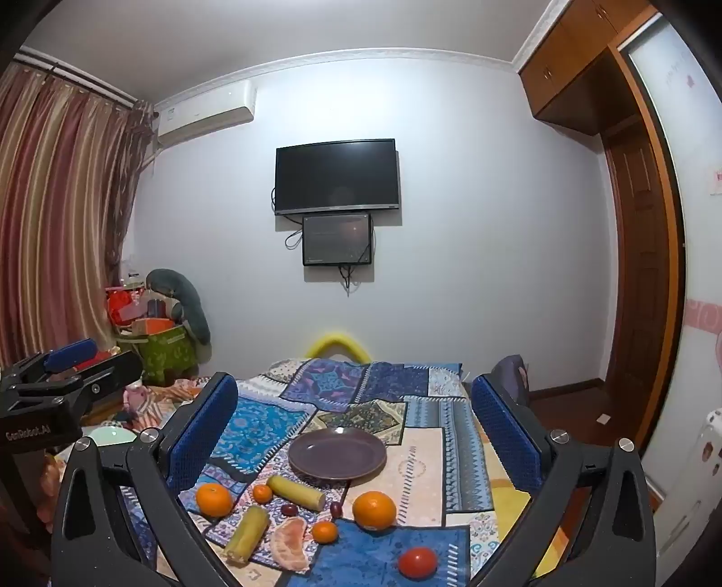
The estimated depth of point (502, 88) from the camera is 136cm.
The estimated depth of point (571, 216) from the camera is 143cm.
The estimated depth of point (152, 388) from the camera is 98cm.
The estimated depth of point (338, 458) from the camera is 49cm.
The estimated depth of point (416, 253) from the camera is 157cm.
The estimated depth of point (394, 519) from the camera is 31cm.
Point (152, 388) and point (502, 88) sit about 278cm from each other.
Between point (338, 458) and point (394, 519), the distance is 21cm.
